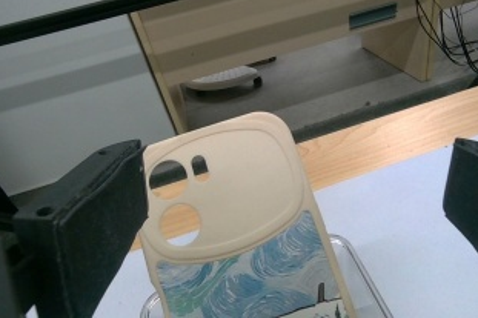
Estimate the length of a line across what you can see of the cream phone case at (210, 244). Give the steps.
Real size ≈ 8.2 cm
Edge pixels: (148, 265), (317, 209)
Apparent size = √((317 - 148)² + (265 - 209)²) = 178 px
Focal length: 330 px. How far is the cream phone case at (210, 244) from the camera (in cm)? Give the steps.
Depth = focal length · real size / apparent size = 330 · 8.2 / 178 = 15.2 cm
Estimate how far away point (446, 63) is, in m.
1.624
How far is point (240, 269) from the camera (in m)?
0.150
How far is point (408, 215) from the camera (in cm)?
25.3
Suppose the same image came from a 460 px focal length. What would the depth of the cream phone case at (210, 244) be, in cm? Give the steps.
Depth = focal length · real size / apparent size = 460 · 8.2 / 178 = 21.2 cm
